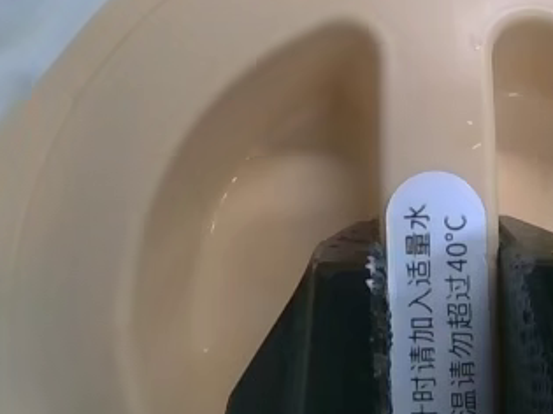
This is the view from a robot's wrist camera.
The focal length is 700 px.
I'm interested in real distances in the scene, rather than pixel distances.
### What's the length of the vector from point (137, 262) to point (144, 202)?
0.9 cm.

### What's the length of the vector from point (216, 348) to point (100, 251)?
2.5 cm.

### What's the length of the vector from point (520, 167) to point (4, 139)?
8.8 cm.

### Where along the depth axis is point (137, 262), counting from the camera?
10.3 cm.

